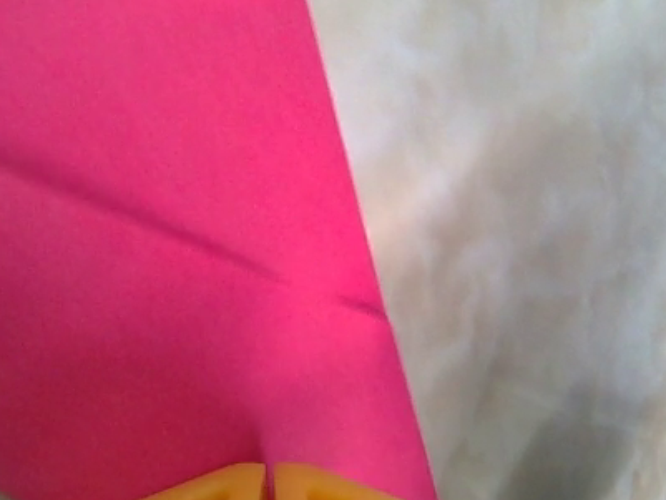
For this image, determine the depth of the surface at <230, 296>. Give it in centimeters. It's 8.8 cm away.
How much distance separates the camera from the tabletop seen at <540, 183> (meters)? Looks like 0.140 m.
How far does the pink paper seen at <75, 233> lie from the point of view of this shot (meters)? 0.072 m, roughly.
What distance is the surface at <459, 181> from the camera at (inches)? 4.8 in, roughly.
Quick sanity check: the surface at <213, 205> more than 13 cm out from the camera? nope
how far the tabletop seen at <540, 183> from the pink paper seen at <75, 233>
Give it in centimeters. Close to 10.0 cm.
